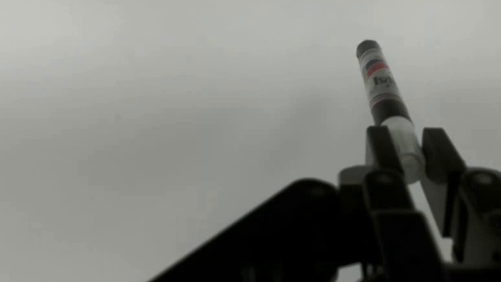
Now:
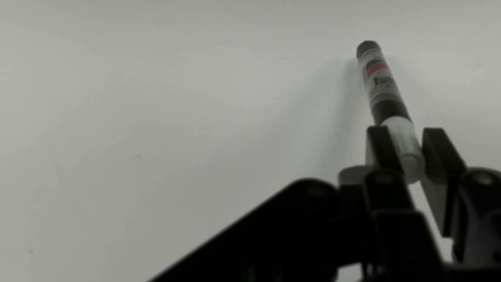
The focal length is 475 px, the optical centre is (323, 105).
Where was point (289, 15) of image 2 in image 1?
out of view
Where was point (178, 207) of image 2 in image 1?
[215, 91]
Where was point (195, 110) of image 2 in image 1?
[227, 23]
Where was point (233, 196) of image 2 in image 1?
[253, 86]
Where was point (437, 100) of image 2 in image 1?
[404, 23]
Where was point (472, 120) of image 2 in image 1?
[428, 40]
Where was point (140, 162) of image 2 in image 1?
[188, 58]
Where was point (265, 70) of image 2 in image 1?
out of view
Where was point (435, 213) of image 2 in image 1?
on the gripper
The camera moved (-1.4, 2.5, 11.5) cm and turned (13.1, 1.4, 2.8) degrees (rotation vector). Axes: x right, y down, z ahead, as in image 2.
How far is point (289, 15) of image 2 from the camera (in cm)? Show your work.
Same point in image 1: out of view, so can't triangulate
Estimated depth ≈ 31.6 cm
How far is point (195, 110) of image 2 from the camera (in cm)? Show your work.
Same point in image 1: (227, 23)
Lens distortion: small
With the camera's turn undone = (227, 23) rotated by (-13.1, -1.4, -2.8) degrees = (215, 137)
Parallax in y = 137 - 110 = 27 px
Pixels from centre = 137 - 105 = 32 px
Depth = (focal length × move down - pixels from centre × move ahead) / parallax = (475 × 2.5 - 32 × 11.5) / 27 = (1187.5 - 368) / 27 = 819.5 / 27 = 30.4 cm
